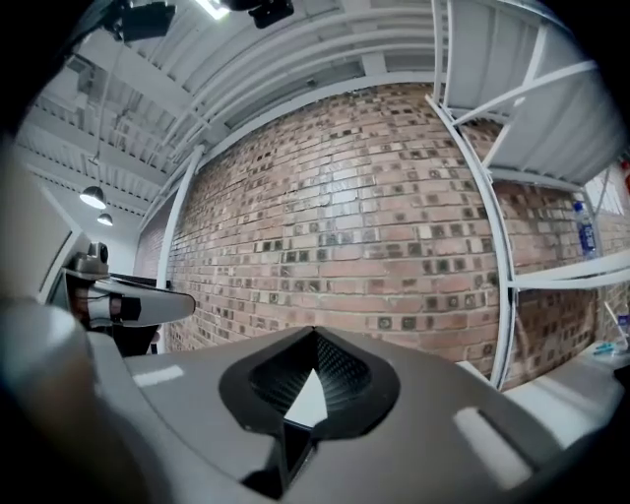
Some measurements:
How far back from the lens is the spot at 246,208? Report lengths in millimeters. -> 834 mm.
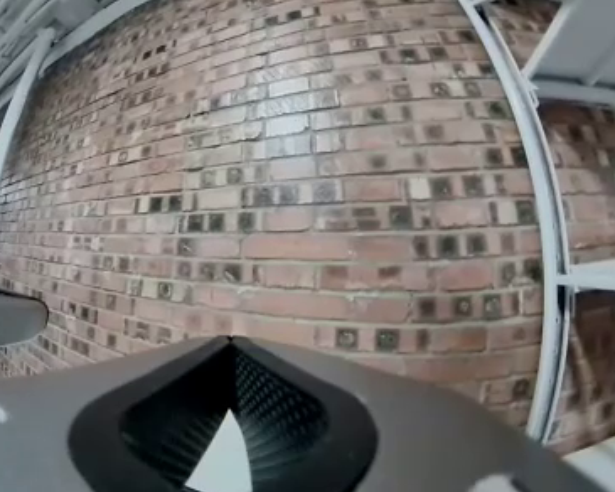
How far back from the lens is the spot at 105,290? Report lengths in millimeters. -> 625 mm.
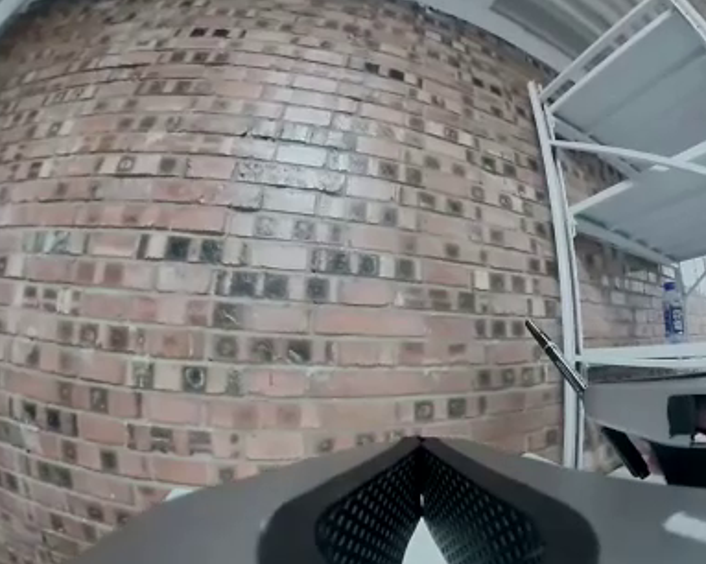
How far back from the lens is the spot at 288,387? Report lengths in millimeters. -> 512 mm.
